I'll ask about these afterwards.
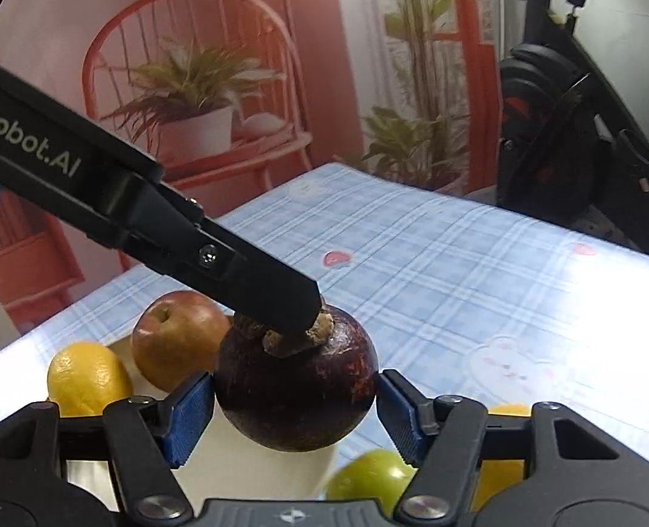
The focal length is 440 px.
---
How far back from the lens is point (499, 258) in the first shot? around 14.3 inches
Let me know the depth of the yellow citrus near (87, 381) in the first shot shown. around 9.2 inches
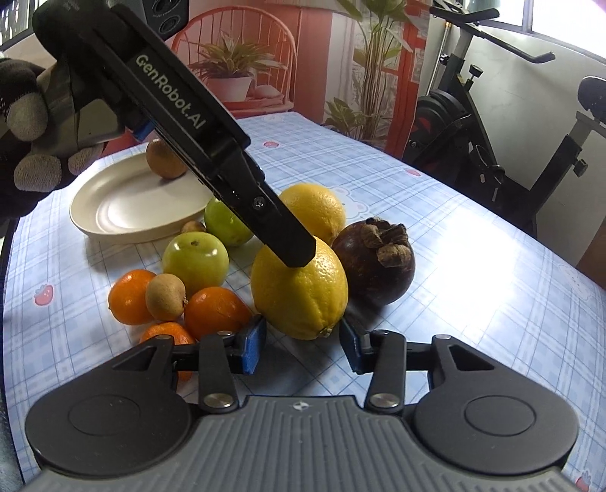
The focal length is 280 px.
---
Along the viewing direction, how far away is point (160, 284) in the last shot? around 6.0 inches
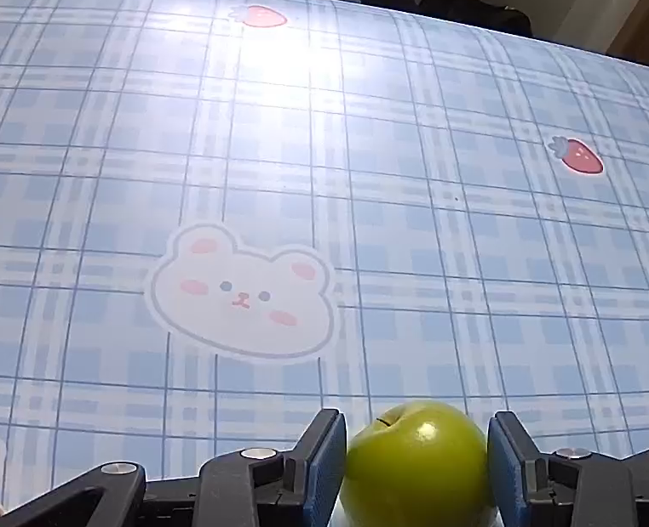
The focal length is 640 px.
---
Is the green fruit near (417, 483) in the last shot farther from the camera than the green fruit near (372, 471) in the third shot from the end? no
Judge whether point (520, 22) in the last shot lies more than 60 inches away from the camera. no
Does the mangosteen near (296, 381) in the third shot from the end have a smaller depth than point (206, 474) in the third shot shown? no
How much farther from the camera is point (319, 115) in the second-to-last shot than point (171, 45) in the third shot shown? 25.6 inches
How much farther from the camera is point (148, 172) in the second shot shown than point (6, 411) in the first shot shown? 1.9 inches
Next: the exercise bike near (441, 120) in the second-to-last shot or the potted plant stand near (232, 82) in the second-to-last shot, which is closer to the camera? the potted plant stand
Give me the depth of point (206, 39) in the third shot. around 11.7 inches
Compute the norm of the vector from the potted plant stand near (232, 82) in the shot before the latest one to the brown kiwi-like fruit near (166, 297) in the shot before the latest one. around 34.2 inches
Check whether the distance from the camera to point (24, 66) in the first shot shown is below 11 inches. no
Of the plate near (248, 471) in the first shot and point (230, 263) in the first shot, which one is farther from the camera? the plate near (248, 471) in the first shot
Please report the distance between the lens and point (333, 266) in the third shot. around 9.3 inches
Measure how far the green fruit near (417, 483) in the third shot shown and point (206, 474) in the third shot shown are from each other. around 2.4 inches
